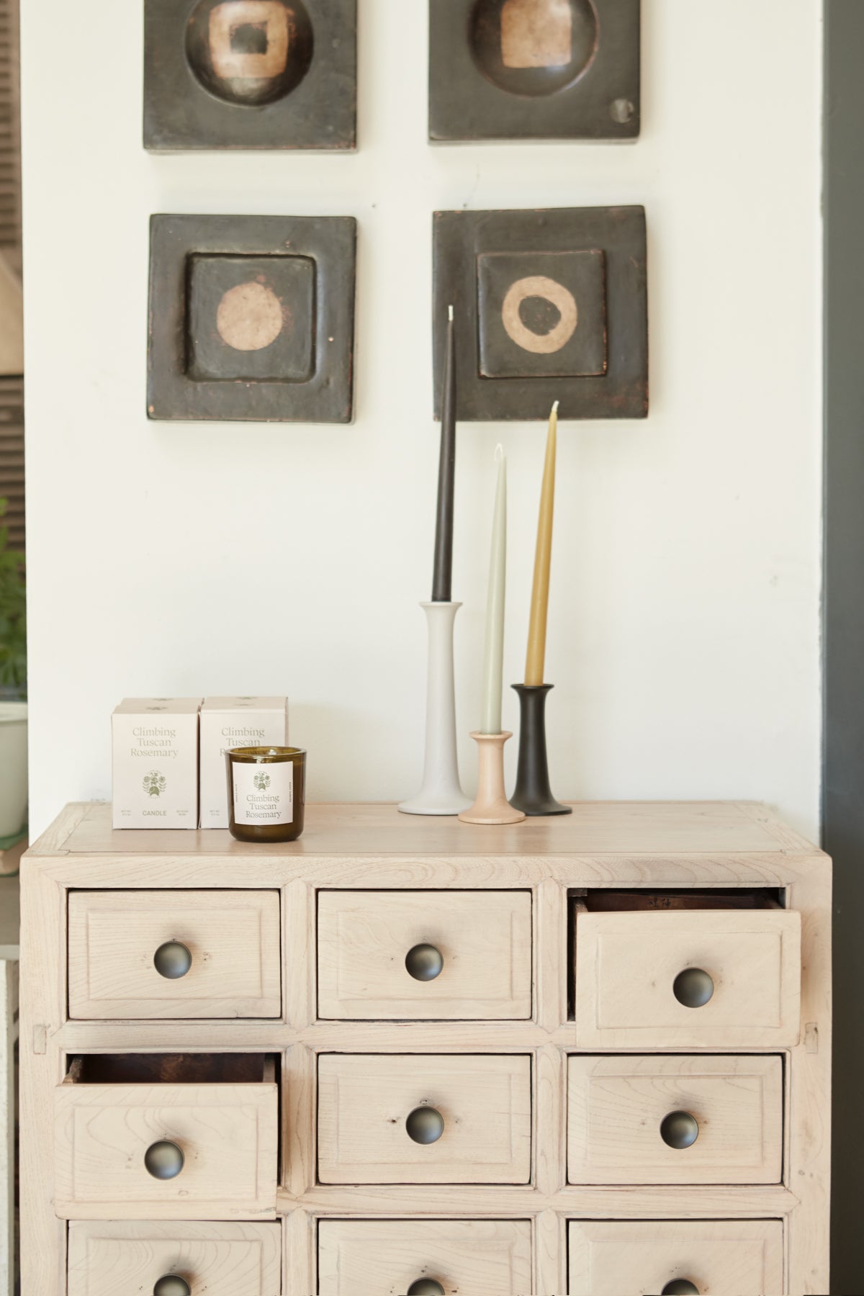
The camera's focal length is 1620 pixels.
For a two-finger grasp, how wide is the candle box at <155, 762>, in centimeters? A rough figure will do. ~7 centimeters
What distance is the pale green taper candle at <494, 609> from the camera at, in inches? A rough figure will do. ~51 inches
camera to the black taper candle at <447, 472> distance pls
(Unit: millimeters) ~1287 millimeters
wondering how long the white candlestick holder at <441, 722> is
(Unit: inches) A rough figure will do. ~7 inches
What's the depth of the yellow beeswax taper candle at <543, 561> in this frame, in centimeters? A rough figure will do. ~129 centimeters
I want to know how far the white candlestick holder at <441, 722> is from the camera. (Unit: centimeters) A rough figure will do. ~132 centimeters
